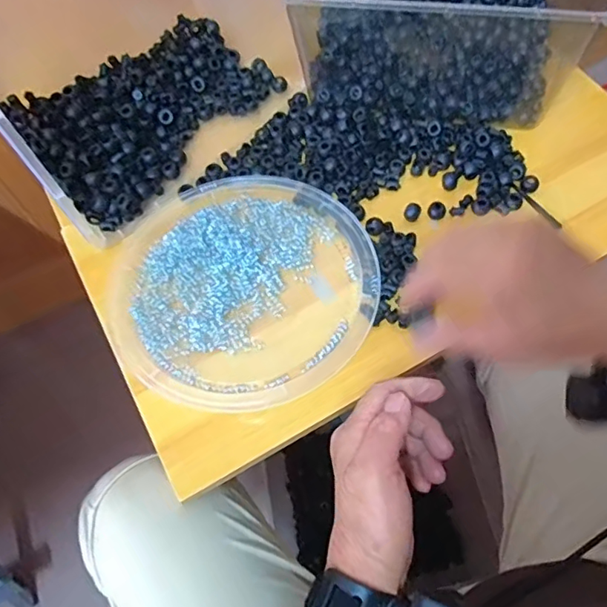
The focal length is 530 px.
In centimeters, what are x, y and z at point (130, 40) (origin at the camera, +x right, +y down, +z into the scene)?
(-18.4, -28.3, 59.8)

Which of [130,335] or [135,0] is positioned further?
[135,0]

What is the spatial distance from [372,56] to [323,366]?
14.55 inches

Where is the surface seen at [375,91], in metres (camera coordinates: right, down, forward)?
(0.080, -0.231, 0.578)

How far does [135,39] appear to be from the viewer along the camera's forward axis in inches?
23.63

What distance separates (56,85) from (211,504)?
44.2cm

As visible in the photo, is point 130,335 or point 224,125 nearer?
point 130,335

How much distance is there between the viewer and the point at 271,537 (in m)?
0.448

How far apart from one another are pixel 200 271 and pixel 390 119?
26.0 centimetres

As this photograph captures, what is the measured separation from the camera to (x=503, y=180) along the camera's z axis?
520 mm

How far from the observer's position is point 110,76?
1.900 feet

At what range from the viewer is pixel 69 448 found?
1.015 meters

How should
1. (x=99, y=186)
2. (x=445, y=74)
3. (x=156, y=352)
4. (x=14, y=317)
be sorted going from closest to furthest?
(x=156, y=352) → (x=99, y=186) → (x=445, y=74) → (x=14, y=317)

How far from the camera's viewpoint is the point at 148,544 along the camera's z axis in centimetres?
40.0

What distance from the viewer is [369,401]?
1.099 feet

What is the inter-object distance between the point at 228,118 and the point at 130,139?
106 millimetres

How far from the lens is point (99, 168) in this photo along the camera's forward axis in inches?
21.00

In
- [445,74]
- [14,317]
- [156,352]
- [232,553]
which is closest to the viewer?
[232,553]

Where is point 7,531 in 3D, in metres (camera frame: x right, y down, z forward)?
(-0.458, 0.357, 0.858)

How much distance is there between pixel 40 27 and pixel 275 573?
1.810 ft

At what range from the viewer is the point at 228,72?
615 mm

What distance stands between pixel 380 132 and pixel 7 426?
2.659 ft

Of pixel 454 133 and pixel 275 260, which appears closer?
pixel 275 260
